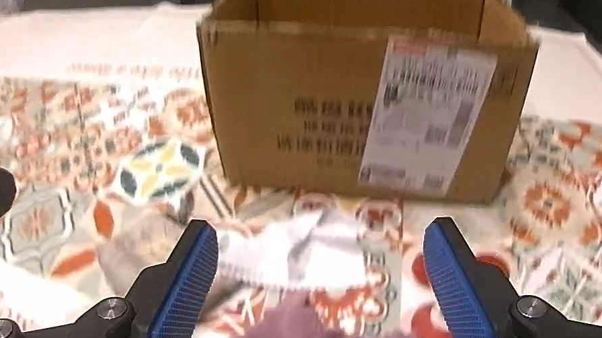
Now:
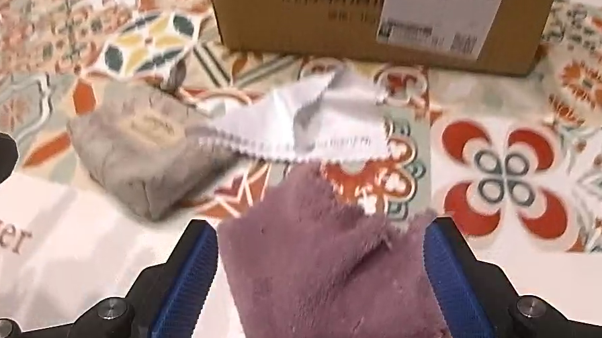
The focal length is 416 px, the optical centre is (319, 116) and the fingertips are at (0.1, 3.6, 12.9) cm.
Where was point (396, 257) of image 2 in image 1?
out of view
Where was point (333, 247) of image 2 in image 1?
out of view
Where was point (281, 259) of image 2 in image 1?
out of view
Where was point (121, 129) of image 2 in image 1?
[142, 255]
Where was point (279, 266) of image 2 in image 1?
out of view
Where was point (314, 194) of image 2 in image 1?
[305, 317]
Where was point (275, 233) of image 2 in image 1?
out of view
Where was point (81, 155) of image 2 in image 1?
[106, 274]
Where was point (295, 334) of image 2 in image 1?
out of view
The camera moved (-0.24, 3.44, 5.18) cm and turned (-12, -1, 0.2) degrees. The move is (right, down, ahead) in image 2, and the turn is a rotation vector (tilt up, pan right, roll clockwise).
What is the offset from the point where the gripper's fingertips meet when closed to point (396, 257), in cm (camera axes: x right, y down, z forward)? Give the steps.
Same point in image 1: out of view, so can't triangulate
Estimated depth ~ 17.7 cm
Right of the camera ~ 3.5 cm
Down from the camera ~ 6.3 cm
Offset = (right, down, depth) - fingertips = (3.5, 6.3, 17.7) - (0.1, 3.6, 12.9) = (3.4, 2.7, 4.8) cm
Between the fingers? no
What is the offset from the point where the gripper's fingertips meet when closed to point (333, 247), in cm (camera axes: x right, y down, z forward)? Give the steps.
Same point in image 1: out of view, so can't triangulate
Estimated depth ~ 17.7 cm
Right of the camera ~ 0.6 cm
Down from the camera ~ 5.8 cm
Offset = (right, down, depth) - fingertips = (0.6, 5.8, 17.7) - (0.1, 3.6, 12.9) = (0.5, 2.2, 4.8) cm
Between the fingers? no
